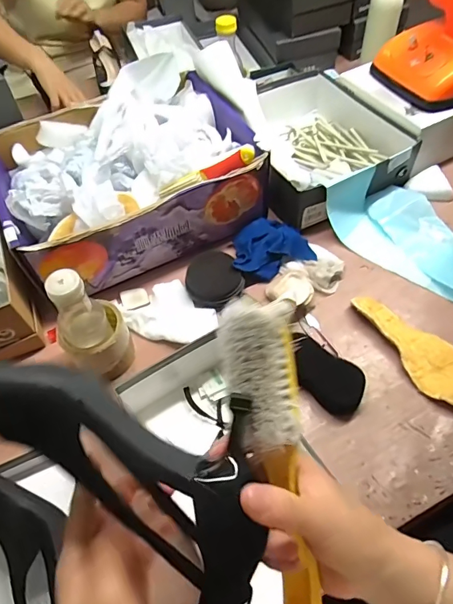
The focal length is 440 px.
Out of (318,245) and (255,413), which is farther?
(318,245)

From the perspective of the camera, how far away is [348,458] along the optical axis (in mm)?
542

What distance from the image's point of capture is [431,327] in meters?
0.63

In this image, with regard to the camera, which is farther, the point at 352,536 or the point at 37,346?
the point at 37,346

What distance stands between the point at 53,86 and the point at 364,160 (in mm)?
641

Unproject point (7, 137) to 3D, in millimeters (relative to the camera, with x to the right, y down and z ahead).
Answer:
(-380, -285, 754)

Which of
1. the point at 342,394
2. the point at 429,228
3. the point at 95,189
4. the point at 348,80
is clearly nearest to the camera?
the point at 342,394

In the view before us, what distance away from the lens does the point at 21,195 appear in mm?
623

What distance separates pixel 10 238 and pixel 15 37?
545mm

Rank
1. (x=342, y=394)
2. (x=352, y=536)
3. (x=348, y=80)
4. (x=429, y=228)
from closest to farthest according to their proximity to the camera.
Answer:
(x=352, y=536), (x=342, y=394), (x=429, y=228), (x=348, y=80)

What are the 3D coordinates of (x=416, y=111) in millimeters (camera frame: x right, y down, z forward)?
(323, -324, 742)

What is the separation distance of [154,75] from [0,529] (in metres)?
0.69

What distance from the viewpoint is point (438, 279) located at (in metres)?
0.68

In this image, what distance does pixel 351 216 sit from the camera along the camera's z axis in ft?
2.54

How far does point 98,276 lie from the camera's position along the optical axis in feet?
2.24

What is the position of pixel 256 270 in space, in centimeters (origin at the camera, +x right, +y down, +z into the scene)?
(4.8, -5.0, 69.5)

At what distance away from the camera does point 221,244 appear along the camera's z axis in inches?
29.71

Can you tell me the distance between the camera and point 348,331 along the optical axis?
65.0cm

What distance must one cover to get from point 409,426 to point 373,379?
74 millimetres

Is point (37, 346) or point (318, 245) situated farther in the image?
point (318, 245)

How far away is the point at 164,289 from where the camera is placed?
703 millimetres

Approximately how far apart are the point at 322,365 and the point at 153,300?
0.920ft

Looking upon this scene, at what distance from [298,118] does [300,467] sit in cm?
79.6
